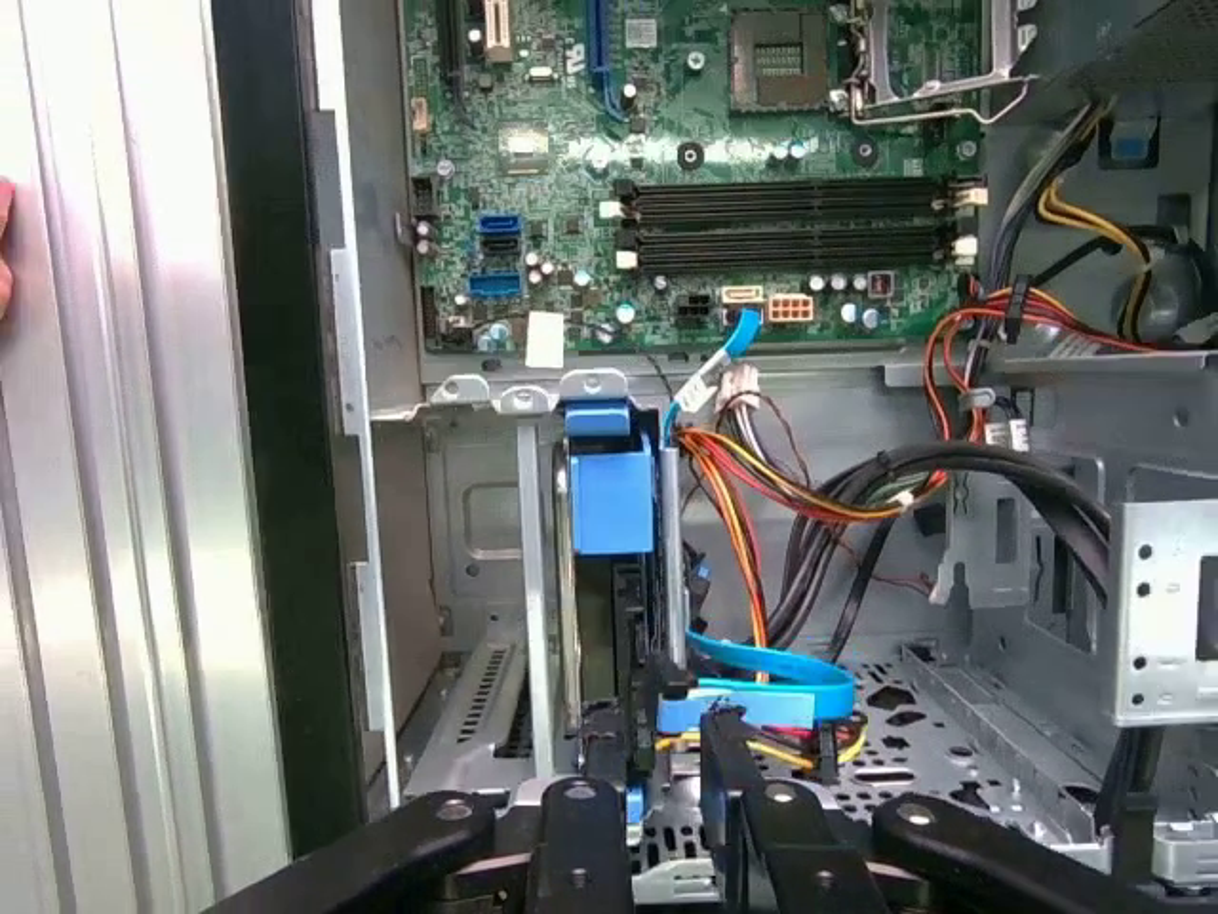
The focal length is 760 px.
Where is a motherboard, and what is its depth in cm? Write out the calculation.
Pixel: (644, 170)
Endpoints: (412, 176), (977, 176)
Apparent span = 977 - 412 = 565 px
True span ≈ 24.7 cm
Depth = focal length * true span / apparent span = 760 * 24.7 / 565 = 33.2 cm
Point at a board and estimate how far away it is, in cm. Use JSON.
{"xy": [518, 143], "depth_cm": 32.9}
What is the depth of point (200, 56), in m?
0.341
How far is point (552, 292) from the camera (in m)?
0.335
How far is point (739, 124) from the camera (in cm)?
32.8
